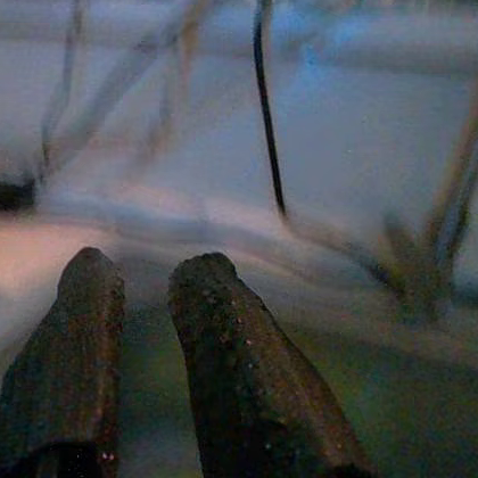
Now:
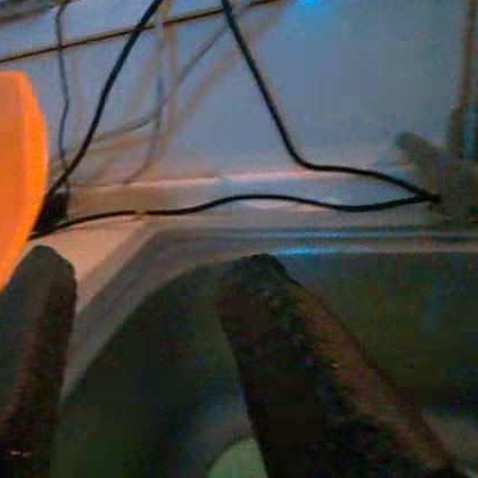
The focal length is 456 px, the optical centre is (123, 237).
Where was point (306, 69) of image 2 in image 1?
[312, 130]
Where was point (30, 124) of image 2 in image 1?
moved
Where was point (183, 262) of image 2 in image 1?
[145, 287]
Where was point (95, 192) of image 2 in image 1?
[67, 190]
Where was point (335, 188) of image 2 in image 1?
[306, 251]
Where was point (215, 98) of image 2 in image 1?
[216, 131]
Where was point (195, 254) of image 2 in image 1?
[158, 282]
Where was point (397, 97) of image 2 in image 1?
[388, 181]
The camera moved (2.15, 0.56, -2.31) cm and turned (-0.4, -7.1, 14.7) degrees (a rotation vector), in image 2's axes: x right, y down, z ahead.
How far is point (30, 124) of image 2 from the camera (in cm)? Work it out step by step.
Same point in image 1: it moved, so can't triangulate
Depth by eye ~ 18.6 cm
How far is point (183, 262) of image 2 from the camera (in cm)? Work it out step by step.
Same point in image 1: (145, 287)
Lens distortion: small
With the camera's turn undone = (145, 287) rotated by (0.4, 7.1, -14.7) degrees = (213, 270)
Shift in x = 213 - 183 = 30 px
Pixels from centre = 213 - 123 = 90 px
Depth = (focal length * move right - pixels from centre * move ahead) / shift = (456 * 2.15 - 90 * (-2.31)) / 30 = (980.4 - (-207.9)) / 30 = 1188.3 / 30 = 39.6 cm
